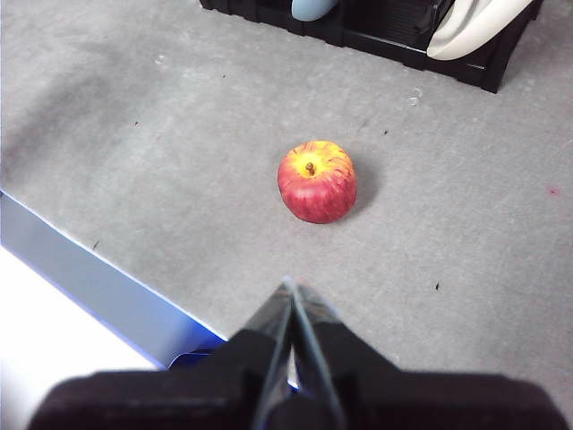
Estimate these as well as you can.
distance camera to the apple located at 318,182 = 337 millimetres.
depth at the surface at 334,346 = 89 millimetres.
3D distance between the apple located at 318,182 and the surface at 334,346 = 255 millimetres.
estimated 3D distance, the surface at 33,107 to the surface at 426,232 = 532 millimetres.
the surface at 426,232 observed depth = 365 millimetres.
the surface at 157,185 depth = 450 millimetres.
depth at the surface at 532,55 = 417 millimetres.
